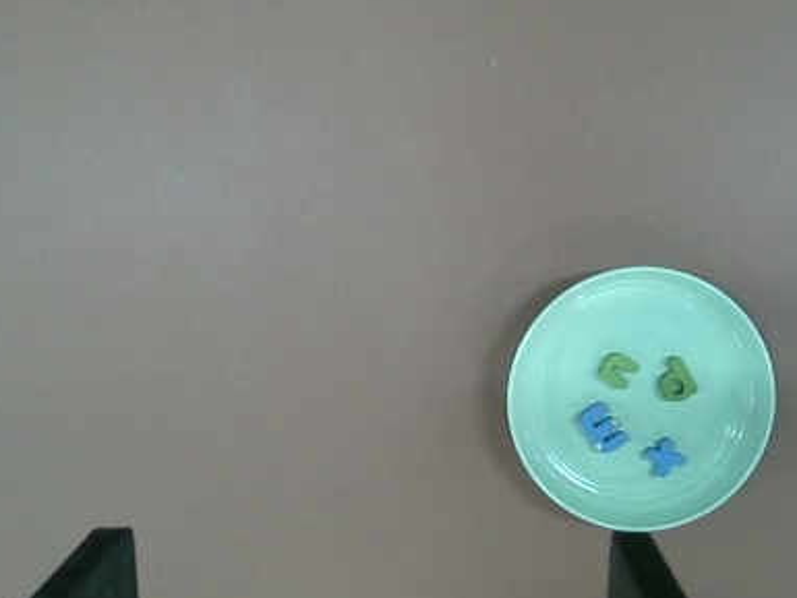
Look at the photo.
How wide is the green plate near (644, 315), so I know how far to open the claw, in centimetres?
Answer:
The green plate near (644, 315): about 20 centimetres.
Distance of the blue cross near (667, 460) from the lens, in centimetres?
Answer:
About 61 centimetres.
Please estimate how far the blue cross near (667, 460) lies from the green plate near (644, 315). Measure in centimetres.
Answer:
Just about 11 centimetres.
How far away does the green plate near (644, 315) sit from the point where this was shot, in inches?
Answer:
24 inches, roughly.
